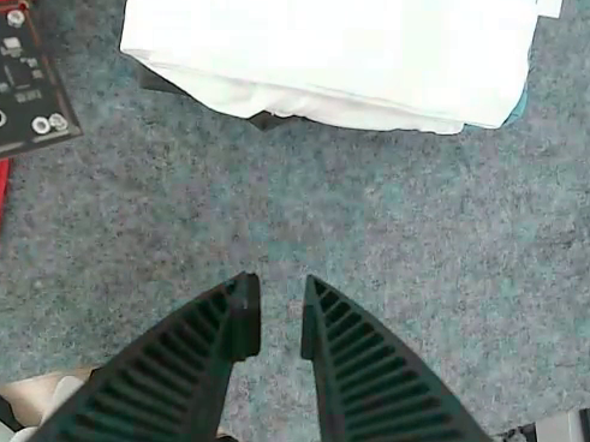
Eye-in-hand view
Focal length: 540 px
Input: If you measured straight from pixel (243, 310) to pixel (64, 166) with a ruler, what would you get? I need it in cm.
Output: 15.2 cm
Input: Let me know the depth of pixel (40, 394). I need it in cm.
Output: 25.7 cm
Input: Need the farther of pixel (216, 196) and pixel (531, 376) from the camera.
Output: pixel (531, 376)
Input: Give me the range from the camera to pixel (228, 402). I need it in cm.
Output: 27.1 cm
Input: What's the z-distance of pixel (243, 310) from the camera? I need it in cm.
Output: 12.0 cm
